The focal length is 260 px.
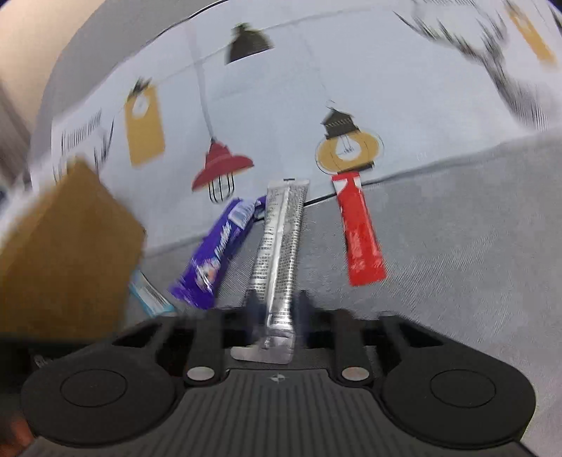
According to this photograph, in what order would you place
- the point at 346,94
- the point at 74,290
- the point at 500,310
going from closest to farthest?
the point at 500,310, the point at 74,290, the point at 346,94

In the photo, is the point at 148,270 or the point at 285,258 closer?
the point at 285,258

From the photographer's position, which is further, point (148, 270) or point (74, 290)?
point (148, 270)

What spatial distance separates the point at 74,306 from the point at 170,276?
102 millimetres

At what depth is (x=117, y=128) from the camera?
308 millimetres

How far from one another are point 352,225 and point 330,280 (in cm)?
4.6

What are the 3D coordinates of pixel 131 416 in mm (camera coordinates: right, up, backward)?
(-30, -37, -38)

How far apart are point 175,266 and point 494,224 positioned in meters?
0.284

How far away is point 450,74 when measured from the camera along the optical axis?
204 millimetres

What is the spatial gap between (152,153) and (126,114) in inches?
3.58

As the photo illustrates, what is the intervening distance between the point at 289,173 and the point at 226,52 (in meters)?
0.184

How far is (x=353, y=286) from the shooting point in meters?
0.162

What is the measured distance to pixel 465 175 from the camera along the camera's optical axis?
0.586ft

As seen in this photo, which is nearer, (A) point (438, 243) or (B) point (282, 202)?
(A) point (438, 243)

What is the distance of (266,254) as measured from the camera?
180 mm

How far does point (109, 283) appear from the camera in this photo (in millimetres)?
221

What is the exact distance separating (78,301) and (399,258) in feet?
0.862

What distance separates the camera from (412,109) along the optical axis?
216mm

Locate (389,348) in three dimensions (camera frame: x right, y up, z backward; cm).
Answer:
(3.3, -3.4, -6.9)

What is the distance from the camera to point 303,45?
0.799 ft

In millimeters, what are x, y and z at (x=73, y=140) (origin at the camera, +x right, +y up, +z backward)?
(-371, 172, -338)

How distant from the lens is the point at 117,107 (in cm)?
30.5

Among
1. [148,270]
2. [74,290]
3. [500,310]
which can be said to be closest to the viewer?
[500,310]
